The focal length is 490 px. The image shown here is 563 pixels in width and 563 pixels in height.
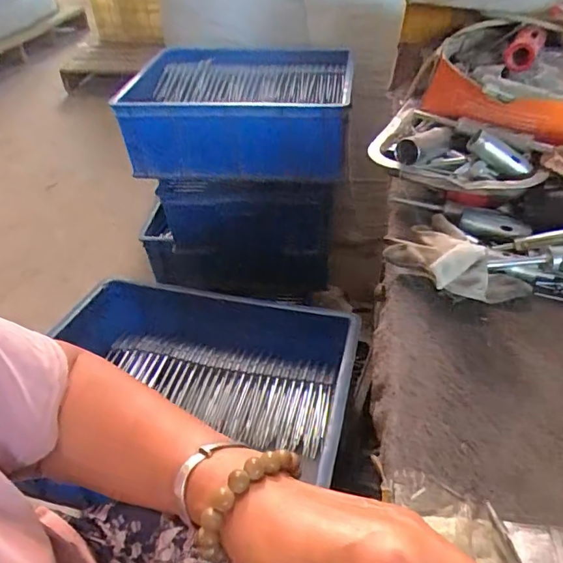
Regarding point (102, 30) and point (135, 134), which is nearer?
point (135, 134)

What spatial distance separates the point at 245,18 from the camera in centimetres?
102.1

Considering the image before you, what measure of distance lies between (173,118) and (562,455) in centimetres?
74.4

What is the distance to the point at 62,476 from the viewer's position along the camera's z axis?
359 millimetres

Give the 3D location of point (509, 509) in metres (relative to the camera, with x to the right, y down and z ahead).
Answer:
(0.145, 0.144, 0.312)

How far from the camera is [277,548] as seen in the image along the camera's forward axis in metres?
0.244

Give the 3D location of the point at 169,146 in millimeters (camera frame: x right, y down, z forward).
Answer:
(-196, -235, 861)

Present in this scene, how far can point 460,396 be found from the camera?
0.375 m

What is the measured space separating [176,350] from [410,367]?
45.1 centimetres

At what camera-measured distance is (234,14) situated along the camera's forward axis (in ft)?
3.374

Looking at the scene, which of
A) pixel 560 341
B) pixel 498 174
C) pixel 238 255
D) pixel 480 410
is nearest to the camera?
pixel 480 410

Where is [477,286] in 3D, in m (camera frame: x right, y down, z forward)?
(0.174, 0.004, 0.438)

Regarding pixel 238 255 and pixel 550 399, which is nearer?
pixel 550 399

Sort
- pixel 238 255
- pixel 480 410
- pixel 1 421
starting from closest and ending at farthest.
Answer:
pixel 1 421 → pixel 480 410 → pixel 238 255

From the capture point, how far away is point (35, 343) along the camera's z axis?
1.169ft

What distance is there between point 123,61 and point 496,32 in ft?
6.797

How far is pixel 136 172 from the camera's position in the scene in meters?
0.892

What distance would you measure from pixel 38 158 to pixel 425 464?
1.673 metres

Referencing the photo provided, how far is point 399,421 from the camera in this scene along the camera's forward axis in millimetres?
356

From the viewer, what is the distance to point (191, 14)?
108.8 cm

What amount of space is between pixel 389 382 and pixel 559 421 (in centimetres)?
12.4

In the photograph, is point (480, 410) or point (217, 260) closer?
point (480, 410)

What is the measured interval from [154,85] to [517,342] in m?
0.840
